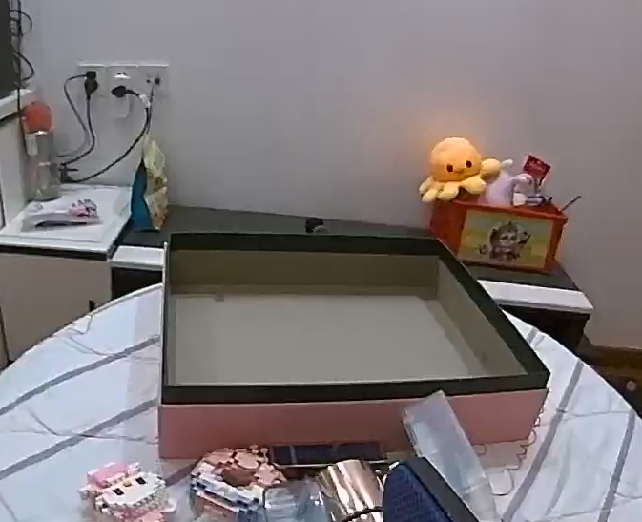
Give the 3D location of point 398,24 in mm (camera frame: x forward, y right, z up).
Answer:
(1450, 233, 605)

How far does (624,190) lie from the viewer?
1.66 metres

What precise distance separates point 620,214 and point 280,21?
1172 mm

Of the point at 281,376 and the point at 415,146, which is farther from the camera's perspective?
the point at 415,146

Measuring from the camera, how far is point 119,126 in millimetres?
1495

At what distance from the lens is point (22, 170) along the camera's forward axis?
4.535 feet

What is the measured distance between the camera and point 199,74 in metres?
1.47

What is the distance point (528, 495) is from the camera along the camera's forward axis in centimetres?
37.8

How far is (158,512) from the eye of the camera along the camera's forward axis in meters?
0.30

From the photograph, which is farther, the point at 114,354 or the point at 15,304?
the point at 15,304

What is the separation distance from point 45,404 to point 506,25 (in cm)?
149.3

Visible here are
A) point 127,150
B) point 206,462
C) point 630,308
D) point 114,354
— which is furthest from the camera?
point 630,308

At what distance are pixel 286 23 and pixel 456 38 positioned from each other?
1.485ft

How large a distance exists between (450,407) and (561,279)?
1.24 meters

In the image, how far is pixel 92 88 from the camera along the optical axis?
1448 mm

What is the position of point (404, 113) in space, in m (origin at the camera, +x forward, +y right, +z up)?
(1.546, 0.240, 0.390)

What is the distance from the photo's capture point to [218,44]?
1442mm

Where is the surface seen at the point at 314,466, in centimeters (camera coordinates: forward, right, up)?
(36.7, 0.0, -13.1)

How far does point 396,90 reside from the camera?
1.52 metres

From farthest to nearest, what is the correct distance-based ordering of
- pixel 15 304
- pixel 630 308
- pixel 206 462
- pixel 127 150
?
pixel 630 308 > pixel 127 150 > pixel 15 304 > pixel 206 462

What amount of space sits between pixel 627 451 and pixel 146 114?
1.39 metres

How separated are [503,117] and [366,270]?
114.5 centimetres

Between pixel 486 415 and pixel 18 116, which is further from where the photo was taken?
pixel 18 116
